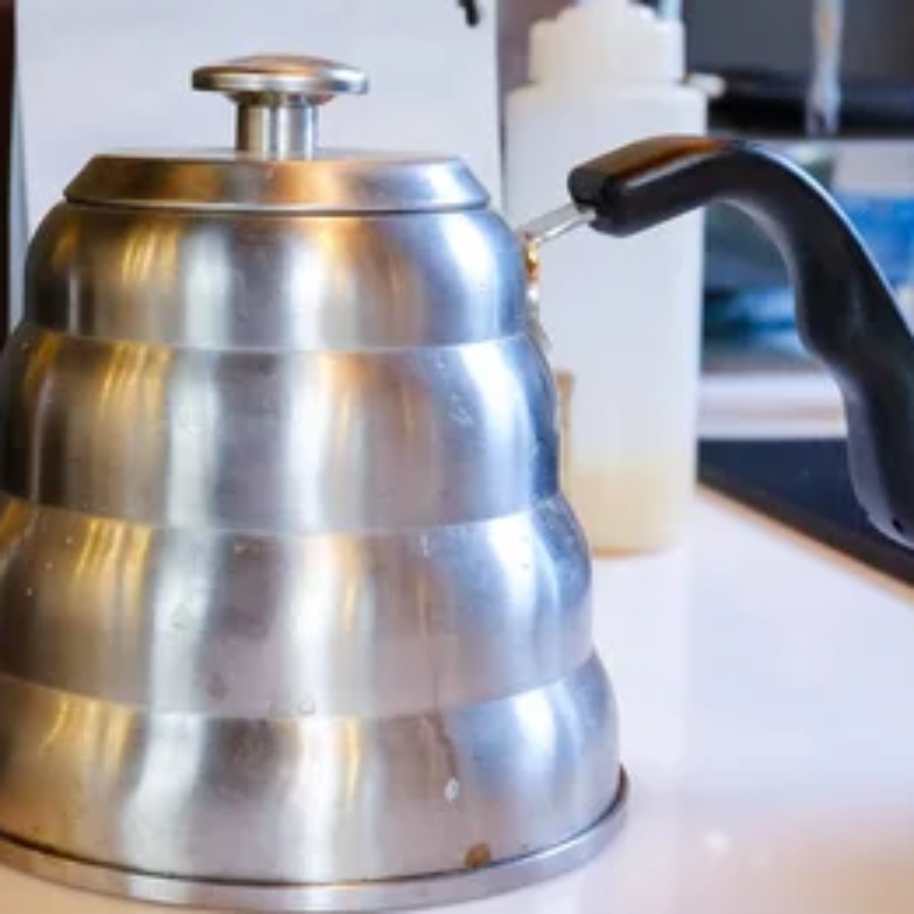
What size is the kettle lid along its longest edge?
0.079 m.
What distance separates the white plastic squeeze bottle at [611, 278] from the camera?
0.840 m.
Based on this photo, what's the distance between the stainless steel kettle at [295, 520] and the kettle lid at [278, 155]?
0.079 m.
